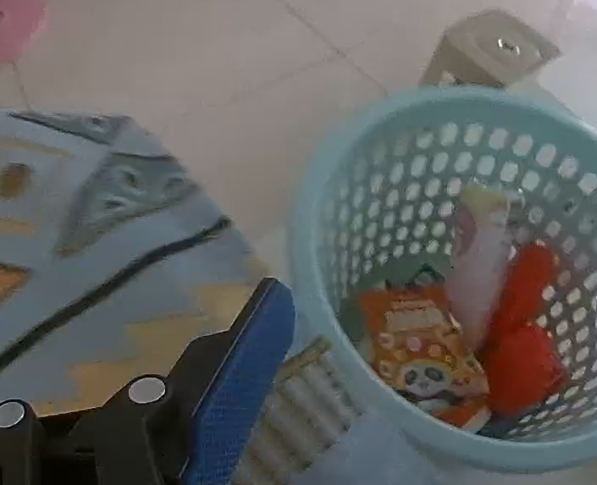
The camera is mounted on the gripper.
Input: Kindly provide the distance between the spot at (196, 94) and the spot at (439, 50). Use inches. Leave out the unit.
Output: 23.0
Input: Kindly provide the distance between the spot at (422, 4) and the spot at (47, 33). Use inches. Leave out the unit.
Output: 45.4
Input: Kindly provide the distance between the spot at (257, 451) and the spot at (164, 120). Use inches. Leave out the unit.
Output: 44.0
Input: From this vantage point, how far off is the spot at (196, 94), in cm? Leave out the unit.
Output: 121.1
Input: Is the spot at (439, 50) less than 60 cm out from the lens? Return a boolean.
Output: false
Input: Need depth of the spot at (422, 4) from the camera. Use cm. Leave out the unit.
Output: 145.1
